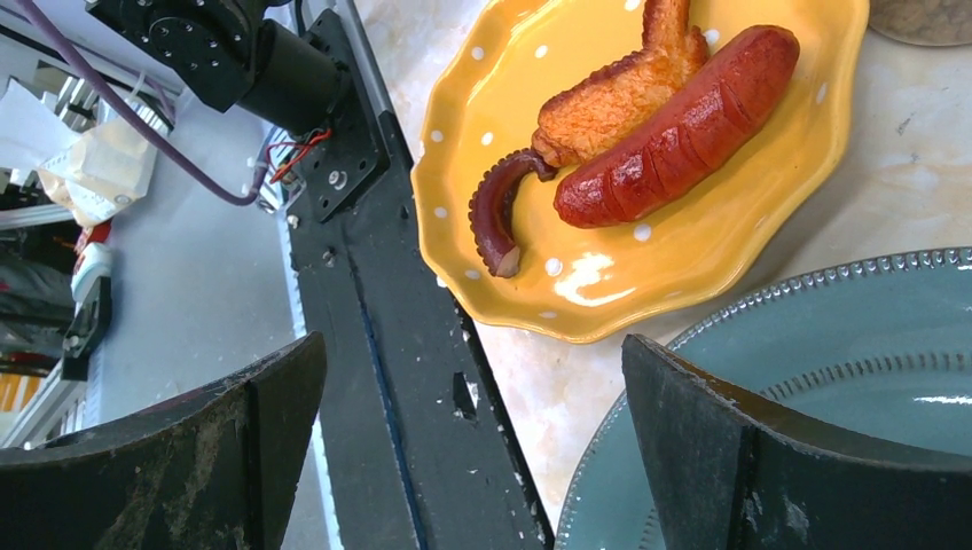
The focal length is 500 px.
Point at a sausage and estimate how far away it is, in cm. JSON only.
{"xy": [713, 115], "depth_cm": 16.1}
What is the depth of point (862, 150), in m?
0.162
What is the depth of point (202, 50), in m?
0.281
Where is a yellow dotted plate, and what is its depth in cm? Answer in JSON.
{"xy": [602, 277], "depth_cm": 20.0}
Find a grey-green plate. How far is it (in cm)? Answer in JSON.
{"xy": [845, 340], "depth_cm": 14.0}
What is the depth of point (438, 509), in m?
0.230
